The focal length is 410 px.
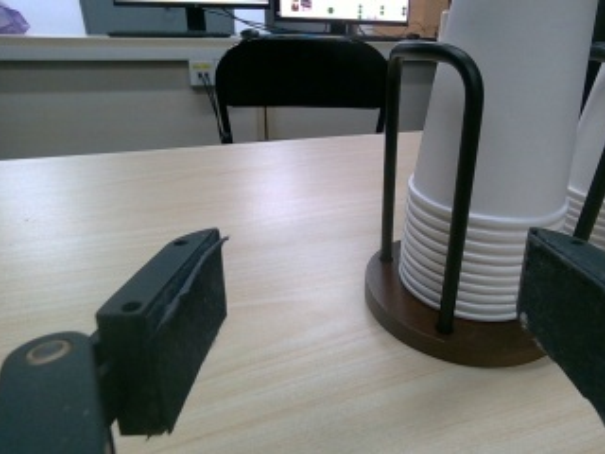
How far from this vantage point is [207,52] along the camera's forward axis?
141.5 cm

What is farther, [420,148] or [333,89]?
[333,89]

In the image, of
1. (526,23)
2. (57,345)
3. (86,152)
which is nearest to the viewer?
(57,345)

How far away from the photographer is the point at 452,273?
0.552 ft

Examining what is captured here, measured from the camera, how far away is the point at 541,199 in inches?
6.44

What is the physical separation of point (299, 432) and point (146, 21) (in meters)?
1.91

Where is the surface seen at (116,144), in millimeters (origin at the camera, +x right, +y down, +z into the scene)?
(-644, -286, 1470)

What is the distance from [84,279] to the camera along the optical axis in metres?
0.25

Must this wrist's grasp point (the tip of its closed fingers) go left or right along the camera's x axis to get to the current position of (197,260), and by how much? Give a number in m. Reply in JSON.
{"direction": "left", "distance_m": 0.039}

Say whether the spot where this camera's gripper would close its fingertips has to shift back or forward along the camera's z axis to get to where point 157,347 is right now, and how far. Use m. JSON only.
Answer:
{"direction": "back", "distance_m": 0.046}

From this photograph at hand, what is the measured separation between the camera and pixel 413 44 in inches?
6.27

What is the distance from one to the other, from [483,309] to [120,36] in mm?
1596

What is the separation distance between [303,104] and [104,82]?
2.416 feet

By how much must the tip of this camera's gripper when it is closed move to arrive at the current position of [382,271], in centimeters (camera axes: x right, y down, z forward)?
(2.8, 1.7, 11.6)

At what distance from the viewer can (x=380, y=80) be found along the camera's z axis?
1.01 m

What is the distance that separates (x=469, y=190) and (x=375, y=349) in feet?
0.28

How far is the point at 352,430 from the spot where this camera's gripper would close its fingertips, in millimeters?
80

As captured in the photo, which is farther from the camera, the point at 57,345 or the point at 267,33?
the point at 267,33

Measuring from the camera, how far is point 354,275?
24.8 cm

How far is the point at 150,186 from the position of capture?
1.267ft

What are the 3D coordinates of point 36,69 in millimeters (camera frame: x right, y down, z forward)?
(-816, -487, 1317)

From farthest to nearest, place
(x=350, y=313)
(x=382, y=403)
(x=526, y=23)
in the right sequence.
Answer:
(x=350, y=313)
(x=382, y=403)
(x=526, y=23)

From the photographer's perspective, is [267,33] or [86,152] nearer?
[86,152]

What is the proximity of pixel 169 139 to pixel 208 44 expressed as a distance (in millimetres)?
358

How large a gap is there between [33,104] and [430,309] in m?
1.53

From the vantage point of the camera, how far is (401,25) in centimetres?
195.7

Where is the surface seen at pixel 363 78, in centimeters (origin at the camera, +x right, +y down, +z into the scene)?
(15.4, -36.8, 100.8)
